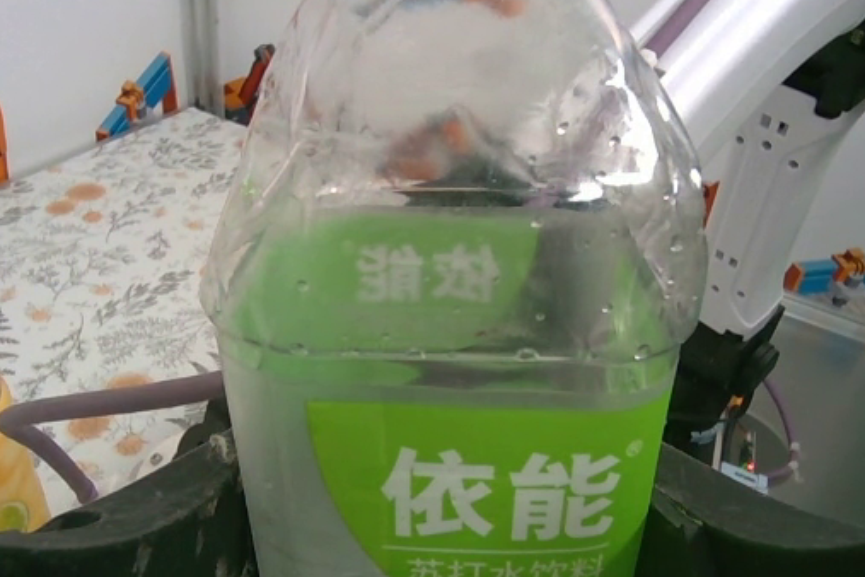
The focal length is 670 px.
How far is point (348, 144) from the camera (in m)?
0.072
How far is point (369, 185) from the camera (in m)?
0.071
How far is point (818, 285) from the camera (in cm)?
80.9
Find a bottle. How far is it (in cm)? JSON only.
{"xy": [452, 284], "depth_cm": 7.1}
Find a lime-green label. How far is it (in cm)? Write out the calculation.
Location: (502, 514)
Edges: (351, 531), (641, 524)
Apparent size = sqrt((641 - 351)^2 + (531 - 524)^2) = 290 px
Actual size: about 3.6 cm
Depth = focal length * actual size / apparent size = 670 * 3.6 / 290 = 8.3 cm
